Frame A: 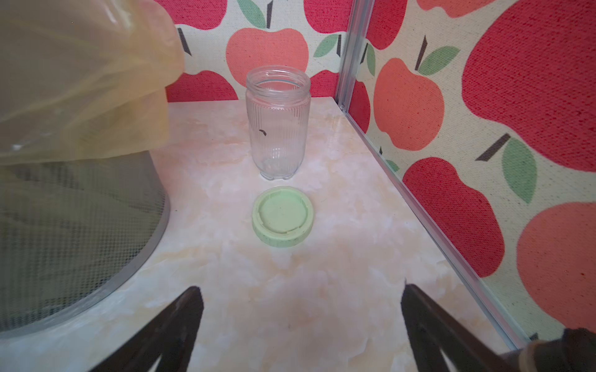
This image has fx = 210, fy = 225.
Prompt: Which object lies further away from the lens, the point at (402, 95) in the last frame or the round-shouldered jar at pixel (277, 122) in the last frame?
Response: the point at (402, 95) in the last frame

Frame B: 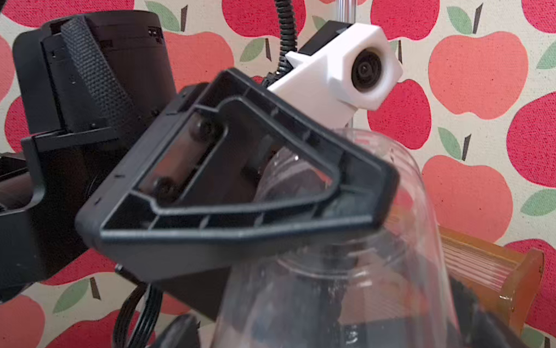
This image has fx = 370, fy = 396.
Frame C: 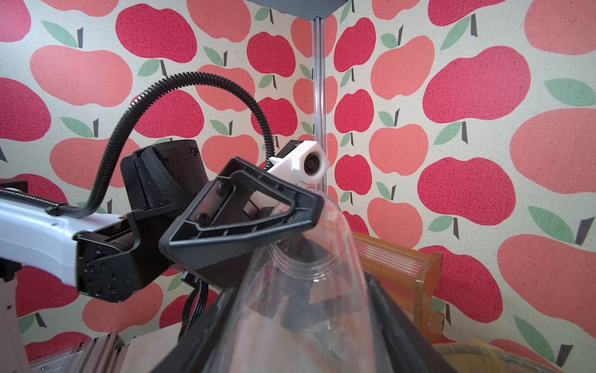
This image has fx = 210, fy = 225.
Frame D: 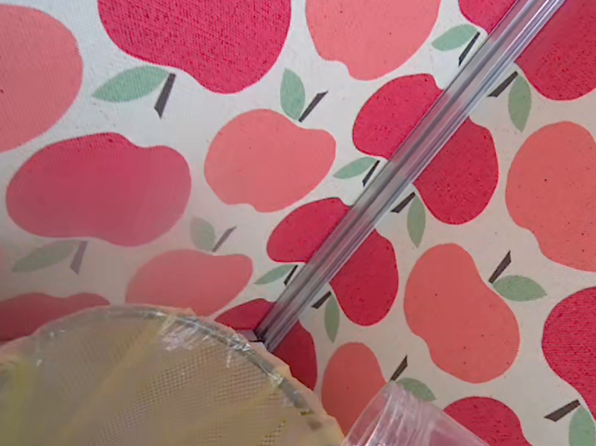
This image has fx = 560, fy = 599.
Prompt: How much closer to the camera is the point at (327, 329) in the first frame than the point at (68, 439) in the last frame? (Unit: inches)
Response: 8 inches

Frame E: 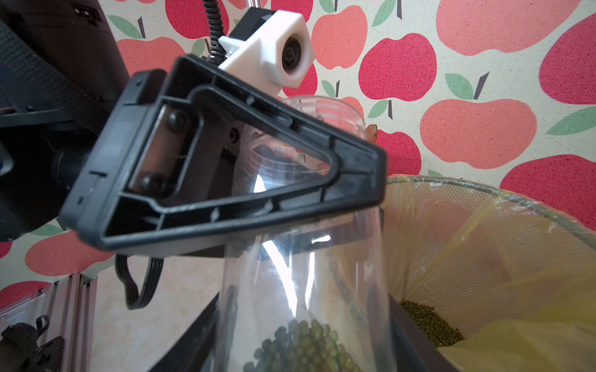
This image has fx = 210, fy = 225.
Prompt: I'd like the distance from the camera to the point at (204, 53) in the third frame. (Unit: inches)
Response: 26 inches

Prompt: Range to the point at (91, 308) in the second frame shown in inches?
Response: 31 inches

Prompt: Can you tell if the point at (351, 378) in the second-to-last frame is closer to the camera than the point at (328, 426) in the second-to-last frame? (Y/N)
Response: N

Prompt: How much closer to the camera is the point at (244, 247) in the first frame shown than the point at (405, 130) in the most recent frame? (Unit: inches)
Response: 11 inches

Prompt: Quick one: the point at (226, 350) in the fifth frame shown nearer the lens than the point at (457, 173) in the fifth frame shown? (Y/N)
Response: Y

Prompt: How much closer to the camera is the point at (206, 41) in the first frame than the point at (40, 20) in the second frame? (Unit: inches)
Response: 7 inches

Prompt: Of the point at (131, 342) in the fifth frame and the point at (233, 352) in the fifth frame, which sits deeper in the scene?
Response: the point at (131, 342) in the fifth frame

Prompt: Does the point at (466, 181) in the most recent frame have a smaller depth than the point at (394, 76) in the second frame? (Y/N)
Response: N

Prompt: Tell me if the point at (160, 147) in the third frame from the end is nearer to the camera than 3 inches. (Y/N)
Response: N

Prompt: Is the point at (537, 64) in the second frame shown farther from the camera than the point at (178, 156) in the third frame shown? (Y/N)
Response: Y

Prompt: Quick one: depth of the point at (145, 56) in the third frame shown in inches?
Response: 23 inches

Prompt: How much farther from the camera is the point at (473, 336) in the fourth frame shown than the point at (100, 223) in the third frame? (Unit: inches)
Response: 20 inches

